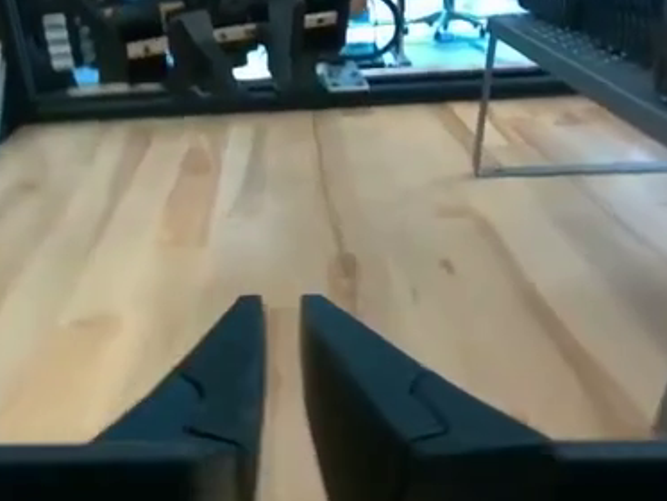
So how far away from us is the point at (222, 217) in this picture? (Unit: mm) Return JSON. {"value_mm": 479}
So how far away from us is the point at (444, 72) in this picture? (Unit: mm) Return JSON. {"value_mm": 769}
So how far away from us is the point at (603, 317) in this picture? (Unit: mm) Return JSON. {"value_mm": 372}
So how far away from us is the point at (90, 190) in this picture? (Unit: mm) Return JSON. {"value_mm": 526}
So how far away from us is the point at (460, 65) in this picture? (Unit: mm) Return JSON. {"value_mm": 796}
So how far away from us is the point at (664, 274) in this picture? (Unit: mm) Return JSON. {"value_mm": 412}
